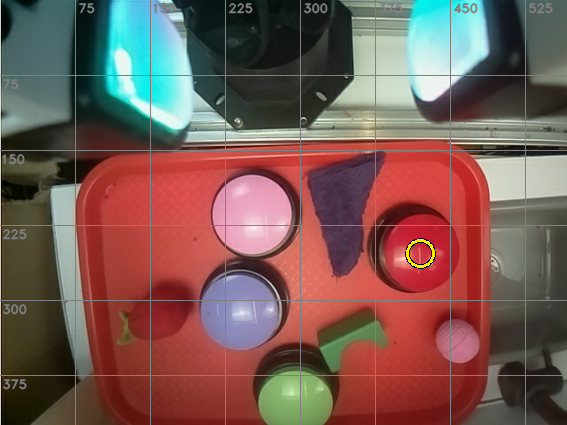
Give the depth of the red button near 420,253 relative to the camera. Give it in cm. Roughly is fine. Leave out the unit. 26
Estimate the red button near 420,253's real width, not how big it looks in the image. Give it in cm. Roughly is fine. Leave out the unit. 8
